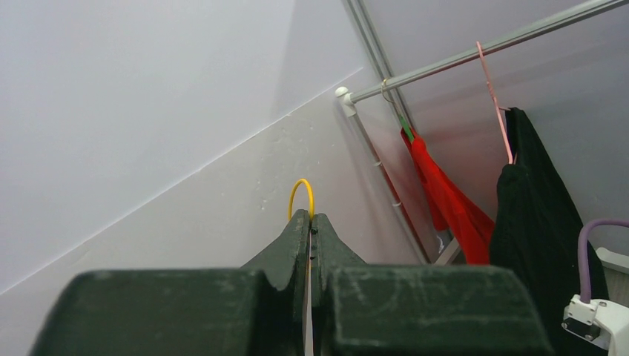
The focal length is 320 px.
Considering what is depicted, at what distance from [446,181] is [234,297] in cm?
50.7

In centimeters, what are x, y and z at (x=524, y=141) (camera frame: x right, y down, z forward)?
(36.5, -6.7, 55.1)

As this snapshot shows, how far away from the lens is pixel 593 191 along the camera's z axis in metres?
0.632

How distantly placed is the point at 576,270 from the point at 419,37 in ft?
1.834

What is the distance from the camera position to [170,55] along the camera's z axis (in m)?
0.519

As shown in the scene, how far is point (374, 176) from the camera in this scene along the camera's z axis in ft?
2.554

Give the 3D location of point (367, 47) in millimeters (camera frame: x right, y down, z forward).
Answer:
(131, -328, 788)

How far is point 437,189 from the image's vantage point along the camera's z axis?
500 millimetres

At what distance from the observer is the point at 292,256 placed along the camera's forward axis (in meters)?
0.091

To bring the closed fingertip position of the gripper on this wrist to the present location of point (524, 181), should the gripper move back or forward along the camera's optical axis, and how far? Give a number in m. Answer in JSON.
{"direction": "forward", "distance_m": 0.270}

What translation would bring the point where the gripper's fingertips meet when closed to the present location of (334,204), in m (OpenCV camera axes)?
(0.046, 0.035, 0.551)

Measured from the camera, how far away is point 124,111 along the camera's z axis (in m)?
0.477

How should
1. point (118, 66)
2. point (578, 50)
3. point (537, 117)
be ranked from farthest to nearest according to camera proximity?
point (537, 117) → point (578, 50) → point (118, 66)

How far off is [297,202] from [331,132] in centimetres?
17.6

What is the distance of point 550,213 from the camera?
1.910 feet

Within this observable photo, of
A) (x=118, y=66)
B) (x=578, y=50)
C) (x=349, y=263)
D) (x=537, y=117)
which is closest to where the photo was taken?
(x=349, y=263)

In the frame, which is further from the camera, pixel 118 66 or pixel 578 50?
pixel 578 50

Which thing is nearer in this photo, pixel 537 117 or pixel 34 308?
pixel 34 308

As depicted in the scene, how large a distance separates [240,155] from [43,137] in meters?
0.278

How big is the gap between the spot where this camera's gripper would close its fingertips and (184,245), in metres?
0.430

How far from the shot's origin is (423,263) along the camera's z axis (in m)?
0.869

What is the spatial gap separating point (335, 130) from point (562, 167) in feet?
1.557

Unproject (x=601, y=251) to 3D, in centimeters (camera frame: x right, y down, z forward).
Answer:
(60.3, 14.9, 66.7)

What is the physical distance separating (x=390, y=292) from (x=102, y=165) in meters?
0.528

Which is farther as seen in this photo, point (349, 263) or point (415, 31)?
point (415, 31)

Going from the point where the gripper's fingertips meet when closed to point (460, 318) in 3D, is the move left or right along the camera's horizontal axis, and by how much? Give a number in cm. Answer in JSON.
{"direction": "right", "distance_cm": 1.7}

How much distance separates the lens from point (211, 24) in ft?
1.839
